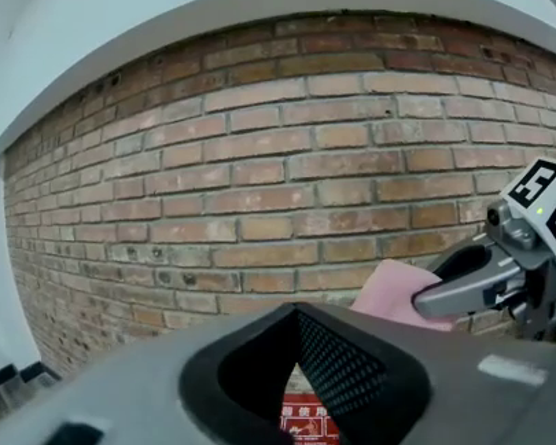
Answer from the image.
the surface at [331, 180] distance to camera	404mm
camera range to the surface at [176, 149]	451mm
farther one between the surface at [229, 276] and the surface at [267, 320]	the surface at [229, 276]
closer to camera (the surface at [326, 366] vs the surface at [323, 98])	the surface at [326, 366]
